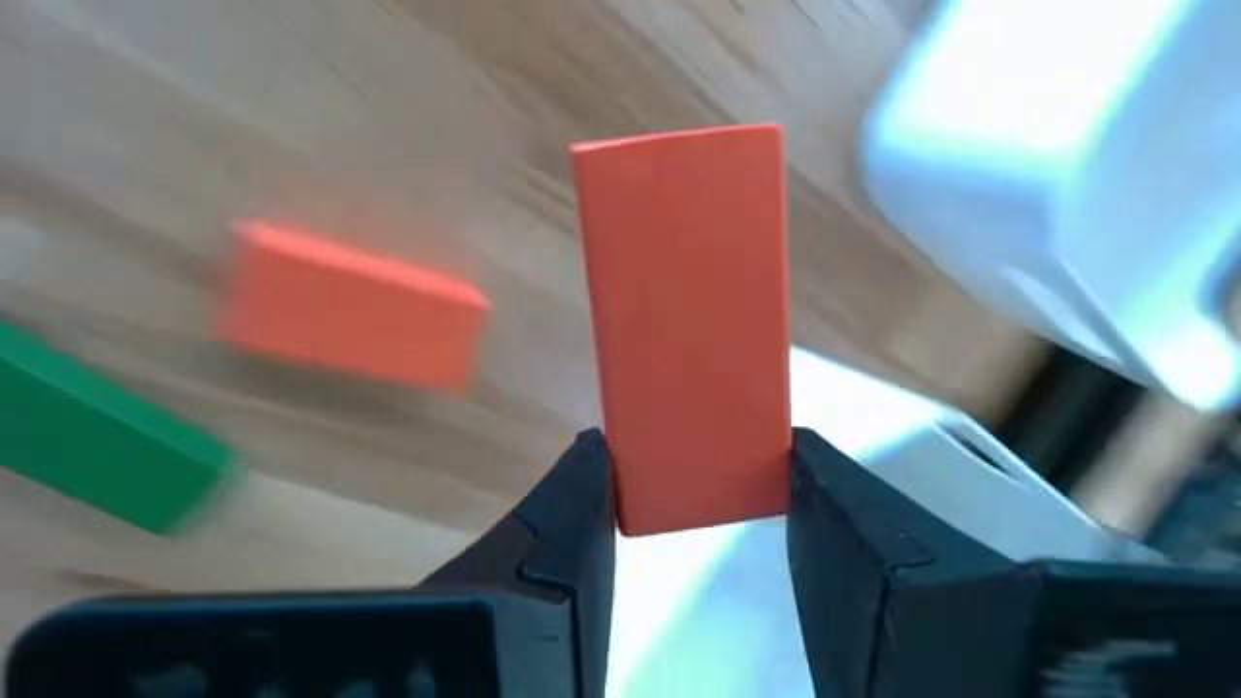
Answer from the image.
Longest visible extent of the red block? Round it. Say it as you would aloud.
six centimetres
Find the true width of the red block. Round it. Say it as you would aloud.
three centimetres
